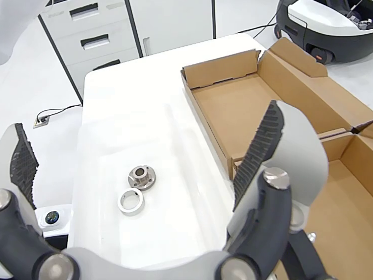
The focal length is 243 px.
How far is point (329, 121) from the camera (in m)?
0.44
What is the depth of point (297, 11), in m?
1.62
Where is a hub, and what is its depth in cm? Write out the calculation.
Location: (140, 175)
Edges: (130, 172), (154, 182)
Size in pixels = sqrt((154 - 130)^2 + (182 - 172)^2) = 26 px
True size ≈ 5.1 cm
Distance from the camera = focal length * true size / size in pixels = 243 * 5.1 / 26 = 47.7 cm
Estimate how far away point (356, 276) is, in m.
0.30
